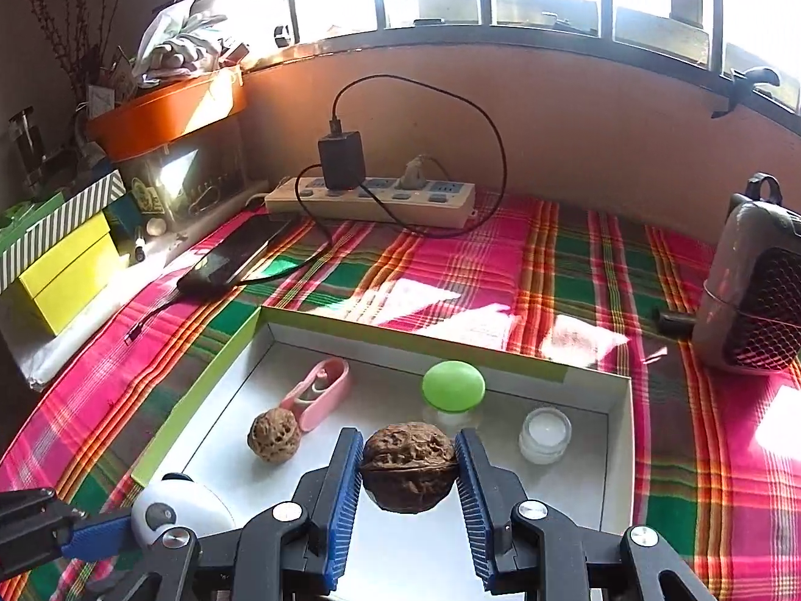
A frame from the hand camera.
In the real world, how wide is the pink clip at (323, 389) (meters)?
roughly 0.025 m
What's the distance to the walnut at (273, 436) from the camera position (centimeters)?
The walnut at (273, 436) sits about 18.7 cm away.
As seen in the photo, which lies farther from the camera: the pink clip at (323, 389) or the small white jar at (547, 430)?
That would be the pink clip.
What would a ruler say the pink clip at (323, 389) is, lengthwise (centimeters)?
Estimated 4.5 cm.
